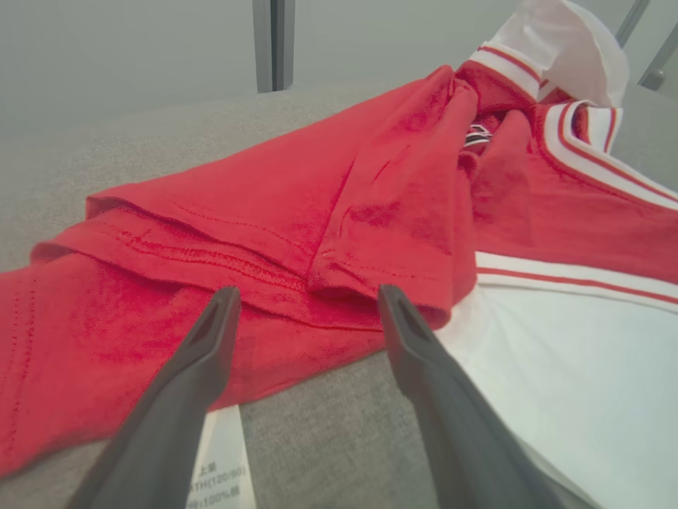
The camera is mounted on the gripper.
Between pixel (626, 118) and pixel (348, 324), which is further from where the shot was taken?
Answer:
Pixel (626, 118)
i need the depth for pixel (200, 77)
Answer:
About 528 mm
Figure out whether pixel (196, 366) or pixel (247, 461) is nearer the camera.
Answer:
Pixel (196, 366)
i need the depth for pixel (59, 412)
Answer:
About 99 mm
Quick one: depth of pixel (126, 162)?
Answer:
About 202 mm
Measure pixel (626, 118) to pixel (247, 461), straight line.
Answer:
About 452 mm
